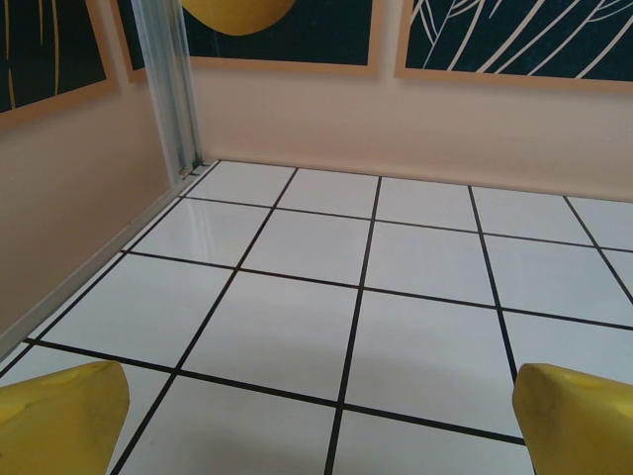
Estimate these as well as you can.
The distance between the lens and the point at (330, 47) is 43.6cm.
The aluminium post at (173, 89) has a depth from the camera of 47.7cm.
Seen from the camera, the point at (477, 145) lies at a depth of 45.8cm.
Seen from the camera, the point at (378, 127) lies at a depth of 47.3cm.
The camera's distance to the point at (289, 125) comes out to 49.6cm.
From the look of it, the point at (151, 194) is 47.9cm from the camera.
The estimated distance from the point at (378, 127) to the aluminium post at (173, 89) is 25.5cm.
The point at (208, 267) appears at a camera distance of 31.5cm.
